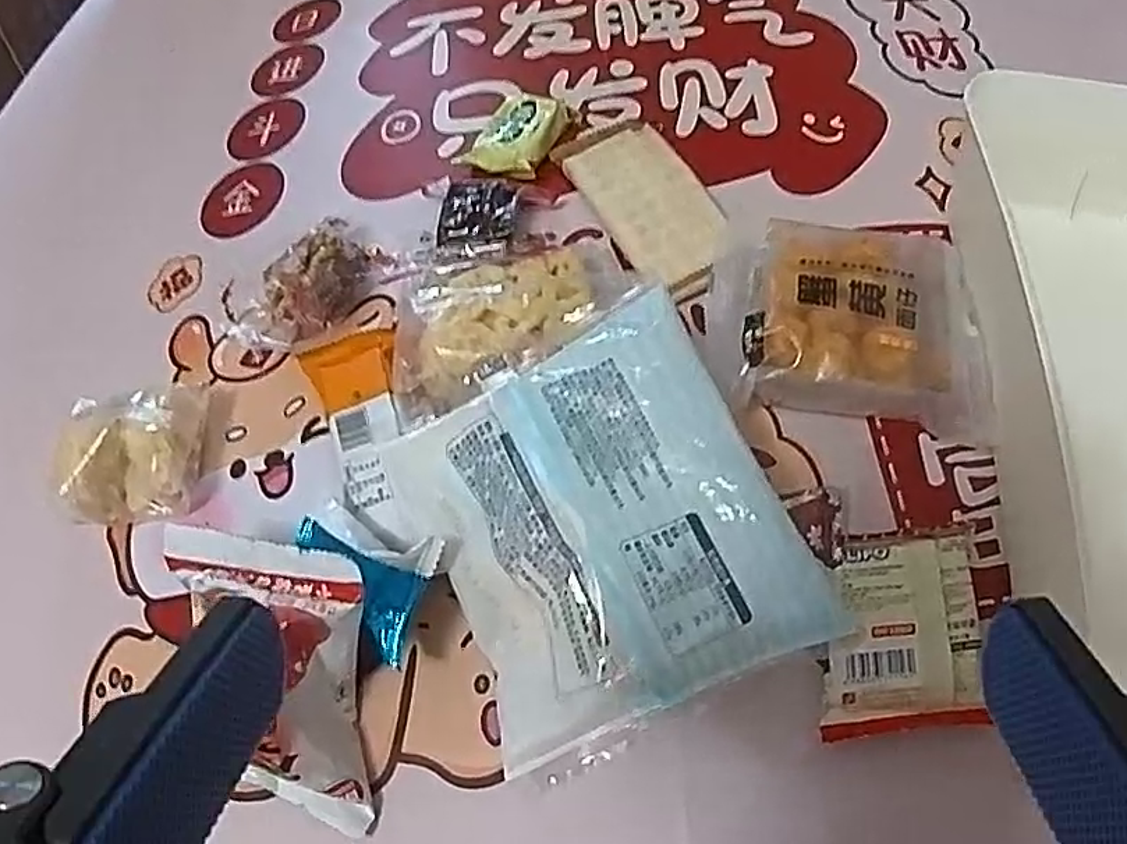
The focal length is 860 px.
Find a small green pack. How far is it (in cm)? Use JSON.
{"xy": [517, 128], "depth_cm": 44.3}
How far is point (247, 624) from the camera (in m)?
0.098
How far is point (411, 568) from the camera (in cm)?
28.1
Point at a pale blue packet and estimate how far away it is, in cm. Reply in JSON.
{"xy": [616, 521], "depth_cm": 27.4}
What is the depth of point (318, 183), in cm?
45.3
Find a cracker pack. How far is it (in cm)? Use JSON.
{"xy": [645, 201], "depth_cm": 40.9}
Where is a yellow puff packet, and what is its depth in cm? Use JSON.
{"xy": [853, 314], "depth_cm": 32.7}
